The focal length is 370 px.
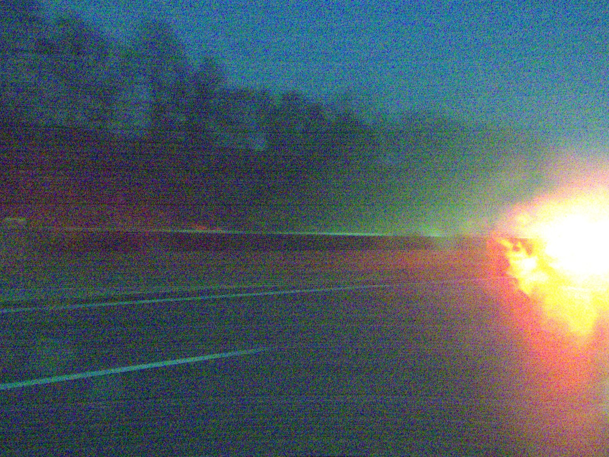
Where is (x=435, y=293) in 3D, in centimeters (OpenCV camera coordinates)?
(305, 145, 851)

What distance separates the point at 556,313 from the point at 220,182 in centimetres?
3491

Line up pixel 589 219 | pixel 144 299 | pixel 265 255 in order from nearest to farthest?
1. pixel 589 219
2. pixel 144 299
3. pixel 265 255

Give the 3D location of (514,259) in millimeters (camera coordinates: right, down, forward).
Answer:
(6488, 908, 11123)

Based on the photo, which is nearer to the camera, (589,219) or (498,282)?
(589,219)

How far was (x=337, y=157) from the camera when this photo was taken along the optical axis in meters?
50.0

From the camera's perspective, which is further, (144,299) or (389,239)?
(389,239)

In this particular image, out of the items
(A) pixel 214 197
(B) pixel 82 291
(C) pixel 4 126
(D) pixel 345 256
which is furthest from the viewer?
(C) pixel 4 126

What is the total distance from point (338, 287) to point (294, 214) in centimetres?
3119

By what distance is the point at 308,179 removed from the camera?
43917 millimetres

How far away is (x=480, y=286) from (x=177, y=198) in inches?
1231

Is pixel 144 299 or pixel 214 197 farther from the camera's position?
pixel 214 197

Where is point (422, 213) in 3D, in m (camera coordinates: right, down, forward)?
(15.50, -1.94, 48.18)

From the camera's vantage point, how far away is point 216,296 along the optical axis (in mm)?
8476

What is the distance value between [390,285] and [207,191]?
29.4 m

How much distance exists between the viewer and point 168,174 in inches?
1458

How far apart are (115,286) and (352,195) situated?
35.9 metres

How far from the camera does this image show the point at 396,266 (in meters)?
12.4

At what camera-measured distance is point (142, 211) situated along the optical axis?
34.2 metres

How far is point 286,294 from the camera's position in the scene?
8442mm

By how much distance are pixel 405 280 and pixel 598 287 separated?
5.81 metres

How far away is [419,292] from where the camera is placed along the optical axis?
888cm

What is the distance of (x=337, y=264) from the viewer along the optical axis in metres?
11.4
